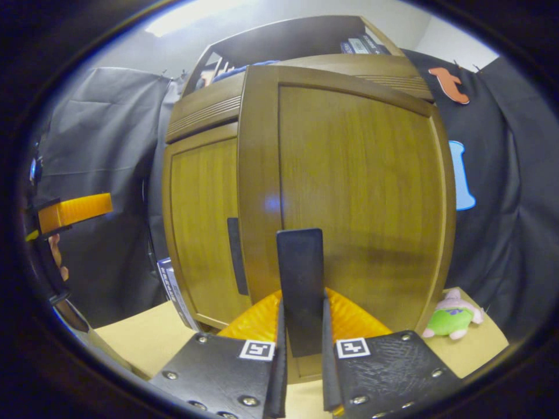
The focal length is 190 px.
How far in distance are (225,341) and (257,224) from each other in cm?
10.4

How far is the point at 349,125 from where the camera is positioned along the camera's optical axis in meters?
0.153

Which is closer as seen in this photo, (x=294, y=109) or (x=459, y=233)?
(x=294, y=109)

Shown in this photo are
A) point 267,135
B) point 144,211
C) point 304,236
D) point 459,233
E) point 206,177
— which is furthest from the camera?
point 144,211

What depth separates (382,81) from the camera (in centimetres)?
19.6

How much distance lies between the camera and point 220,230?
319 millimetres

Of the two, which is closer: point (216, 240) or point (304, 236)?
point (304, 236)

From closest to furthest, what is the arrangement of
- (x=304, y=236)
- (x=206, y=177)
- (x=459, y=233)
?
(x=304, y=236)
(x=206, y=177)
(x=459, y=233)

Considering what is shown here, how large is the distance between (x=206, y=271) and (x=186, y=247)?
0.243ft

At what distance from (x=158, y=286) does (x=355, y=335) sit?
3.185ft

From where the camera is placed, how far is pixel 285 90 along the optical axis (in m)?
0.151

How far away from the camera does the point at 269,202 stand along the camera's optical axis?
0.152 m

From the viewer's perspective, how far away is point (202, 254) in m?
0.344

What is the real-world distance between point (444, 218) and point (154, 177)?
947 millimetres

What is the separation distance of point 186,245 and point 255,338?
345 millimetres

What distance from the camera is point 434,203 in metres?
0.183

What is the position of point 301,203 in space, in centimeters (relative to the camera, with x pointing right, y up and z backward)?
(1.9, 0.5, -15.5)

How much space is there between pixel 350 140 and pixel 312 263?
0.416 ft

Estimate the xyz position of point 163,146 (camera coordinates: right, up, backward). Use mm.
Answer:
(-549, 328, -712)

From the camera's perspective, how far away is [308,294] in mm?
116

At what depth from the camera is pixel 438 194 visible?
0.599 feet

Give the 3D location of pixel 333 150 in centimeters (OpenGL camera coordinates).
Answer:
(4.7, 6.0, -15.3)
